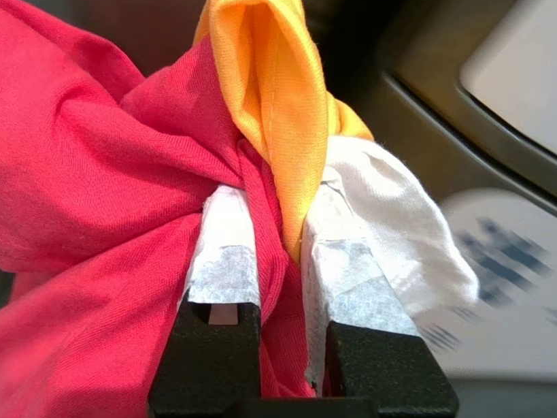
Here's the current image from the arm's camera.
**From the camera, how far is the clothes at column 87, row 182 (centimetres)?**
11.9 cm

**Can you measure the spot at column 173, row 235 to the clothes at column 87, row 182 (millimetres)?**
29 mm

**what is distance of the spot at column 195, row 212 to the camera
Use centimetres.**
12.7 cm

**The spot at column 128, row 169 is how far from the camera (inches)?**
4.9 in

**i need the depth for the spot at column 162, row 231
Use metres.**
0.121 m

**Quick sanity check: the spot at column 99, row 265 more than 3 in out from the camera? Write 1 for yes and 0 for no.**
1

